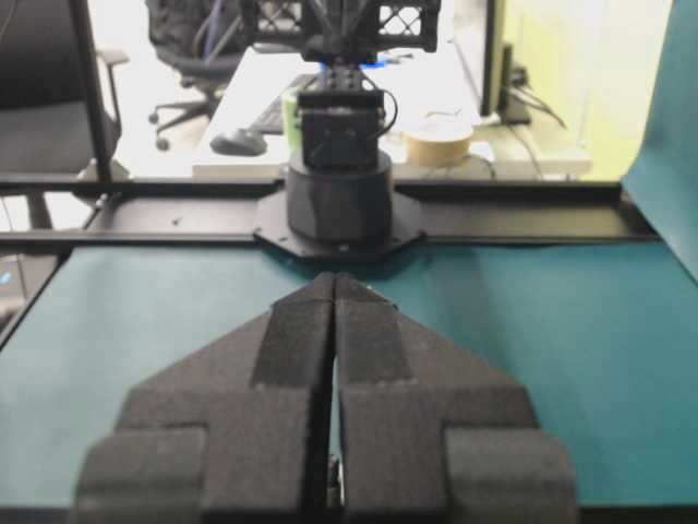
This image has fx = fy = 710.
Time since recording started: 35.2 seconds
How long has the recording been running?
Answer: The recording has been running for 35.2 seconds.
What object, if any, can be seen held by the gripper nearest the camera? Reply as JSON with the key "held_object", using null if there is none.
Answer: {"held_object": null}
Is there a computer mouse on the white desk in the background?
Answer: Yes, there is.
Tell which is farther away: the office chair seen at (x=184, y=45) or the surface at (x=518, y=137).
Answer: the office chair seen at (x=184, y=45)
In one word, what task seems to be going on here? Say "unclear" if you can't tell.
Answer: Unclear
